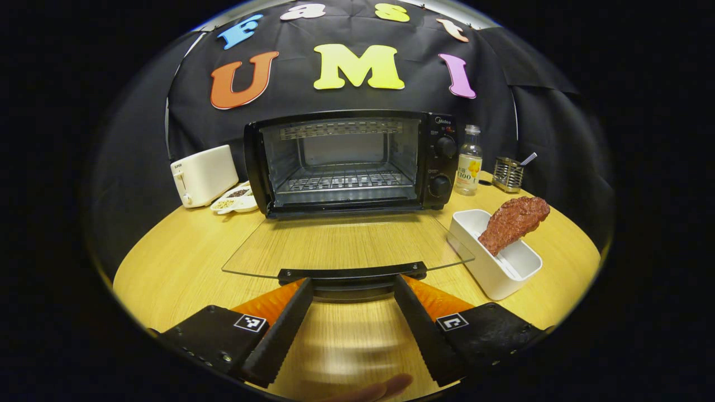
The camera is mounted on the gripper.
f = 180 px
Of the spot at pixel (271, 138) and the spot at pixel (300, 72), the one farther from the camera is the spot at pixel (300, 72).
The range from the camera to the spot at pixel (380, 263) is 20.9 centimetres.
The estimated distance from the spot at pixel (300, 72) to the spot at pixel (356, 288) is 71.0 centimetres.
In the depth comparison of the spot at pixel (260, 248) and the spot at pixel (244, 118), the closer one is the spot at pixel (260, 248).
